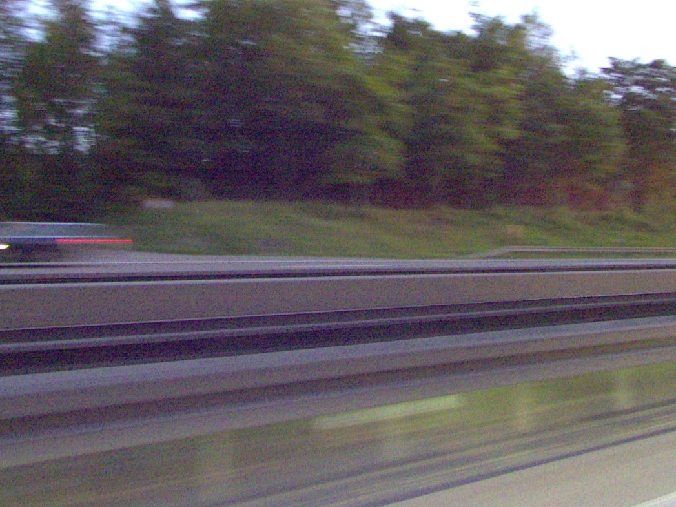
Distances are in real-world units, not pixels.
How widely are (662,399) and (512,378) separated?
109 inches

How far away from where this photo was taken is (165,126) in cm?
3785

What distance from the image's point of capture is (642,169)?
60.7 m

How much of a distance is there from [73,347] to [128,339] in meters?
0.38

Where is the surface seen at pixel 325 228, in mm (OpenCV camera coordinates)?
(-830, -1397, 36943)

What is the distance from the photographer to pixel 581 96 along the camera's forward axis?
54.1m

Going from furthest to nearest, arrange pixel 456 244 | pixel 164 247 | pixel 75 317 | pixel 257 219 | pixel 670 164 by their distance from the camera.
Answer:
pixel 670 164
pixel 456 244
pixel 257 219
pixel 164 247
pixel 75 317

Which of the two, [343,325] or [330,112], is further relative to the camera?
[330,112]

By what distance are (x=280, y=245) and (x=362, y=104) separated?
11085 mm

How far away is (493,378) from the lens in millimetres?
4362

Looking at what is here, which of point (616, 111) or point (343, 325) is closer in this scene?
point (343, 325)

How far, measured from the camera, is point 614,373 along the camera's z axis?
6976 millimetres

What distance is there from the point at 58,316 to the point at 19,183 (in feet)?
257

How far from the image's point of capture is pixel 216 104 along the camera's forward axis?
40056 mm

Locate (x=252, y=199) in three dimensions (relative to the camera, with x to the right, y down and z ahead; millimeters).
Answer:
(-5984, -3557, 43319)

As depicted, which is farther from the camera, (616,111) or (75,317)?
(616,111)

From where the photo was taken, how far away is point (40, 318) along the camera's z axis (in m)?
2.77

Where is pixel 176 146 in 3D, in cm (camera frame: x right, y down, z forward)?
(-969, -618, 3717)

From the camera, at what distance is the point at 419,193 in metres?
58.5

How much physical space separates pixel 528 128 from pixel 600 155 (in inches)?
239

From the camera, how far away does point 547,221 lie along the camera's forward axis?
171ft

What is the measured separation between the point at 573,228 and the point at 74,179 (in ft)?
151

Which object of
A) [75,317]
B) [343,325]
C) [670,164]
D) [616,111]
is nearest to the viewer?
[75,317]
